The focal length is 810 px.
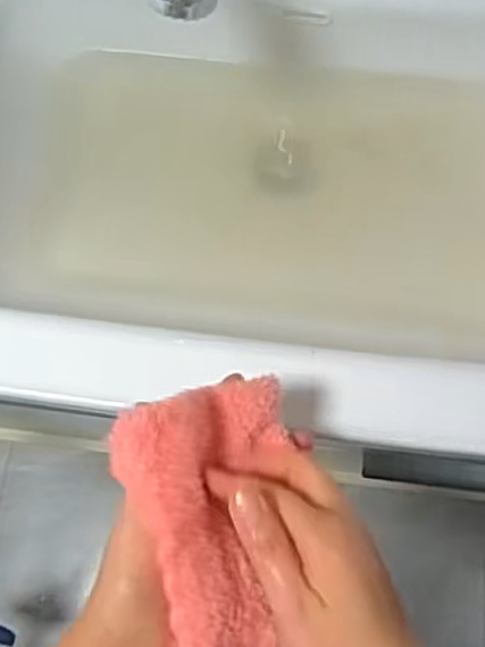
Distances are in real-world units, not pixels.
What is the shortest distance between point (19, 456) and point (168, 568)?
1.04 m

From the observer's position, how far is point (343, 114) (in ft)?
2.50

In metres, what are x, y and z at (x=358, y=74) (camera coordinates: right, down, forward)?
(0.110, -0.239, 0.748)

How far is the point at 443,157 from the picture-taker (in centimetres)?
74.3

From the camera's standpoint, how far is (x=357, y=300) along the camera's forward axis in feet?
2.56

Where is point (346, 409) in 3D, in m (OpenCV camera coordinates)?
(0.098, 0.078, 0.778)

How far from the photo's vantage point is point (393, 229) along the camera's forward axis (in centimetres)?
76.8

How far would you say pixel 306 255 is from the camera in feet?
2.59

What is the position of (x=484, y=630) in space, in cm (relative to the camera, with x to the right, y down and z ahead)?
(36.9, 46.2, 130.0)

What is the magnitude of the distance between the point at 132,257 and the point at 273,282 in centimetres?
14.1

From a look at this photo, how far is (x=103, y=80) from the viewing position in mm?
752

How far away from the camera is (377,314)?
2.550 feet

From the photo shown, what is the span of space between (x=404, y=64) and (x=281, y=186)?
0.541 feet

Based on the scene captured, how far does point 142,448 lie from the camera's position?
411 millimetres

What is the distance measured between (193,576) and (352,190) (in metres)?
0.46

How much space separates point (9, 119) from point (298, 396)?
0.39 meters

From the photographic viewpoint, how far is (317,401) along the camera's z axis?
0.59m

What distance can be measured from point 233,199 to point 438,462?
339 mm
